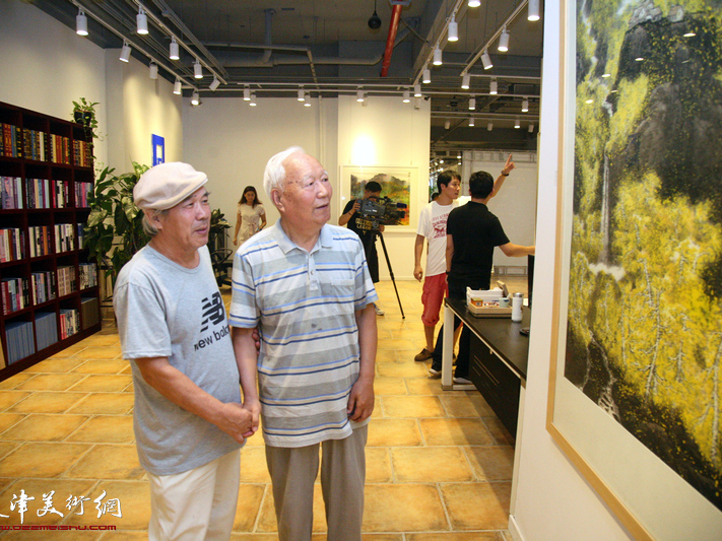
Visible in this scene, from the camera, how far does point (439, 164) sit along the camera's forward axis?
1809 cm

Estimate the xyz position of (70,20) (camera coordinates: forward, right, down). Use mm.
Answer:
(5995, -3562, -3066)

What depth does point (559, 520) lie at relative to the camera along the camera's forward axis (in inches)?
66.0

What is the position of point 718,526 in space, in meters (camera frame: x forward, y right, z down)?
(0.87, 0.65, 0.47)

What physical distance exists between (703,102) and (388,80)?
29.9ft

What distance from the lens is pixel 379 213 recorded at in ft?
16.7

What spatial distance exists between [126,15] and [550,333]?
726 centimetres

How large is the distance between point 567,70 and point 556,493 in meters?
1.44

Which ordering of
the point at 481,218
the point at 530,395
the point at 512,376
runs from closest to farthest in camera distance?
the point at 530,395
the point at 512,376
the point at 481,218

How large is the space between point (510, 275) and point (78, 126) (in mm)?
9548

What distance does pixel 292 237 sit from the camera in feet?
5.34

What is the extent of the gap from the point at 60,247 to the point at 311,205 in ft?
15.6

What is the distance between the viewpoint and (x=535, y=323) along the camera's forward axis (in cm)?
198

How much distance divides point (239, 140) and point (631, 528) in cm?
997

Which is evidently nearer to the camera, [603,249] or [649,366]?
[649,366]

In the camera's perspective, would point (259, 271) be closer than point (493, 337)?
Yes

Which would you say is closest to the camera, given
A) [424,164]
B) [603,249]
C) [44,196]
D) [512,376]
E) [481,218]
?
[603,249]

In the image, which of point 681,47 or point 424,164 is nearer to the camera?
point 681,47

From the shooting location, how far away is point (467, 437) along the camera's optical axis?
3.26 metres

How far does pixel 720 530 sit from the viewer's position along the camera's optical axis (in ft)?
2.84

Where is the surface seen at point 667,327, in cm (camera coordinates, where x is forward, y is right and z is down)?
(100, 64, 12)

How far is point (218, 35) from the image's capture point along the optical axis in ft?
28.8

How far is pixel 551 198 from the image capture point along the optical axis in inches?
70.7
